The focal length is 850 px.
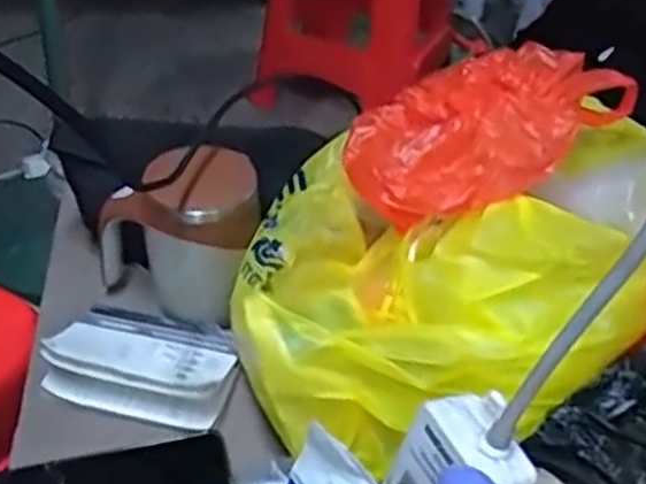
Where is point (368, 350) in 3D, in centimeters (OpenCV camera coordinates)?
(2.9, 7.0, 55.8)

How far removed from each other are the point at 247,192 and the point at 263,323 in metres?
0.16

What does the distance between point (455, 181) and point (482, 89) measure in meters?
0.08

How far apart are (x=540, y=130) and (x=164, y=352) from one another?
328mm

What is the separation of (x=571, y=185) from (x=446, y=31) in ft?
5.73

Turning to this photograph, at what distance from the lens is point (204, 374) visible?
627mm

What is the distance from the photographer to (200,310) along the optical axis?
70.3 centimetres

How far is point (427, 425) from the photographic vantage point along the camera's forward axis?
42.1 cm

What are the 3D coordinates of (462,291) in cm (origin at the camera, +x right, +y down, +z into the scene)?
(9.3, 3.3, 57.6)

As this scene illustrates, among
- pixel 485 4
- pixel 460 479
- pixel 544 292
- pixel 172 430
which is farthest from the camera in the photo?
pixel 485 4

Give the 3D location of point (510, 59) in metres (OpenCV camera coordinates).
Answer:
(0.139, -0.136, 0.640)

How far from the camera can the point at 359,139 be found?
61.5 centimetres

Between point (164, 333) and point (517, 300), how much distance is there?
0.28m

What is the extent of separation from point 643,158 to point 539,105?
10.0cm

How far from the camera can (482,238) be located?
579 millimetres

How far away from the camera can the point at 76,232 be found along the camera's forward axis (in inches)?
30.65

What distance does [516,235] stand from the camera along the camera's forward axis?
58.0 centimetres

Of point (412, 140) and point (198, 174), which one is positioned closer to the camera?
point (412, 140)

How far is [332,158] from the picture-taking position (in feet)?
2.26

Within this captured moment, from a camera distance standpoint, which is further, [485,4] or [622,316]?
[485,4]

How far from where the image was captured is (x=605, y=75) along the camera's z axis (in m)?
0.64

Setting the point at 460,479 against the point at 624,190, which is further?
the point at 624,190

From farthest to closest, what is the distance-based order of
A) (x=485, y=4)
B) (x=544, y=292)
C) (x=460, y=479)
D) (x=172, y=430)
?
(x=485, y=4)
(x=172, y=430)
(x=544, y=292)
(x=460, y=479)
